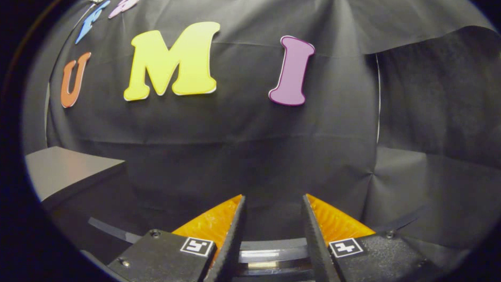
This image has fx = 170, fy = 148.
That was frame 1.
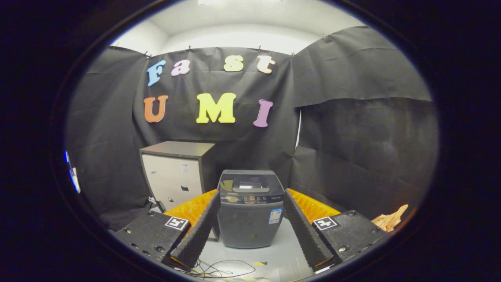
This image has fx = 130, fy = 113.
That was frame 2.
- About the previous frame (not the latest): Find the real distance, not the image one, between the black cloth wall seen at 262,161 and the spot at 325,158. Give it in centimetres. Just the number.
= 22.6
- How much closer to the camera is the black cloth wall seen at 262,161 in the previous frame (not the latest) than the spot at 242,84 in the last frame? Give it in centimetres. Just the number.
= 45.2
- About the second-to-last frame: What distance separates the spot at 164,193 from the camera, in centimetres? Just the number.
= 57.8
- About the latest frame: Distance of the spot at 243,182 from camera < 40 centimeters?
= No
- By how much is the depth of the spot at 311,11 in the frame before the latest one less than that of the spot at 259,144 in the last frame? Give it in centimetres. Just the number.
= 72.7
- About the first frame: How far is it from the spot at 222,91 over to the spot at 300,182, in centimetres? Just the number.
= 46.4
